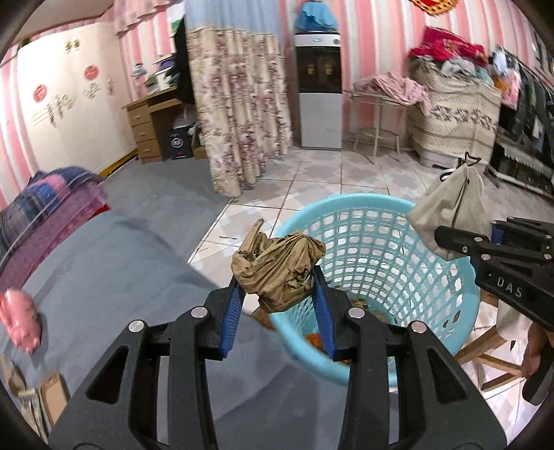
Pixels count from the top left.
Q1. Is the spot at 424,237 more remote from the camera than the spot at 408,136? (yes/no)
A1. No.

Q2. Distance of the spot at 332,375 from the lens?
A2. 12.2 centimetres.

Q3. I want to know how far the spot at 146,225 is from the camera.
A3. 114.8 centimetres.

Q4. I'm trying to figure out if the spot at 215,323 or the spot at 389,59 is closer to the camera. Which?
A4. The spot at 215,323.

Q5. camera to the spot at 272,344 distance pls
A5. 16.2 centimetres.

